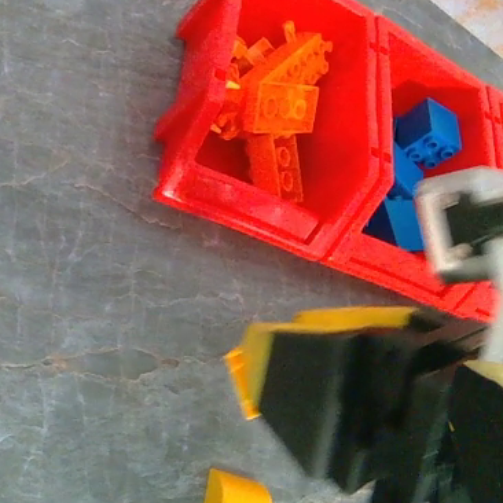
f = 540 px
**Question:** Estimate the vertical offset, in the gripper's own frame, from the end-effector axis to the yellow lego at <234, 499>.
a. up 188 mm
b. down 188 mm
**Answer:** b

**Question:** Looking at the gripper, is the yellow lego at <234, 499> off to its left or its right?
a. left
b. right
**Answer:** b

**Question:** What's the along-axis gap between the gripper tips and the yellow lego at <234, 499>?
a. 57 mm
b. 212 mm
c. 109 mm
d. 29 mm
**Answer:** c

